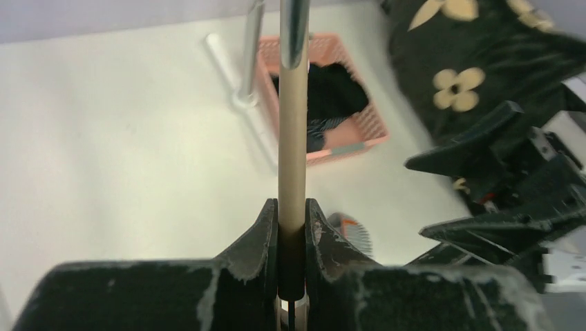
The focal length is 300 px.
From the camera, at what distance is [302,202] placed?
4.41 inches

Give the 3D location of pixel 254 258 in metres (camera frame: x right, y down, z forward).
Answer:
(-0.011, 0.024, 0.079)

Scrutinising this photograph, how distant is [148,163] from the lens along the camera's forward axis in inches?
21.24

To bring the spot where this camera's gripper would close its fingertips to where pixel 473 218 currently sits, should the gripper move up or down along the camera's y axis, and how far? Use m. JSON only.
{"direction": "down", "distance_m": 0.028}

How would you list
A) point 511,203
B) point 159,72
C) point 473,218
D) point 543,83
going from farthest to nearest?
1. point 159,72
2. point 543,83
3. point 511,203
4. point 473,218

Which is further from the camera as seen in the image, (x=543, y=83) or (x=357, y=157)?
(x=357, y=157)

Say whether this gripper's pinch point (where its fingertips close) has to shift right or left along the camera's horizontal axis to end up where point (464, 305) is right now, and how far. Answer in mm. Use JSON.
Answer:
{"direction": "right", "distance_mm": 20}

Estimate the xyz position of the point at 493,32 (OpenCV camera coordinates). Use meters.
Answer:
(0.362, -0.249, 0.546)

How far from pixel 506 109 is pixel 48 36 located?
2.583ft

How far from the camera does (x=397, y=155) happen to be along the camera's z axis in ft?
2.281

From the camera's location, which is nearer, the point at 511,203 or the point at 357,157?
the point at 511,203

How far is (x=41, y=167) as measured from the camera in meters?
0.490

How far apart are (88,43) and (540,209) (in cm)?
78.2

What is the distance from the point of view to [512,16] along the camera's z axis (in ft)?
1.752

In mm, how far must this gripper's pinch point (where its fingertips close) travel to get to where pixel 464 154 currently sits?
258

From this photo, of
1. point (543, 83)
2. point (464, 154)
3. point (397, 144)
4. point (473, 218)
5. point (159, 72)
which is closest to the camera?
point (473, 218)

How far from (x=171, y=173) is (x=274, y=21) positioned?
489mm

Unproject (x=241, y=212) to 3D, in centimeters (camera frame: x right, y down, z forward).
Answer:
(-10.3, 8.4, 54.6)

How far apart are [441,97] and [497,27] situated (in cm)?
15.5

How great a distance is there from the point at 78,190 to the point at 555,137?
643 millimetres

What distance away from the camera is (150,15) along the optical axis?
646 mm

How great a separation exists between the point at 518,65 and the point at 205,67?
24.10 inches

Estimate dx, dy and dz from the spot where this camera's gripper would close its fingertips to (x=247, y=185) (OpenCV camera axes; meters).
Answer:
(-0.094, 0.018, 0.420)

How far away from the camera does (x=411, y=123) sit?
749 millimetres

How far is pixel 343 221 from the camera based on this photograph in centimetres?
51.3

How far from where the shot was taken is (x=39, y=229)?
1.491 ft
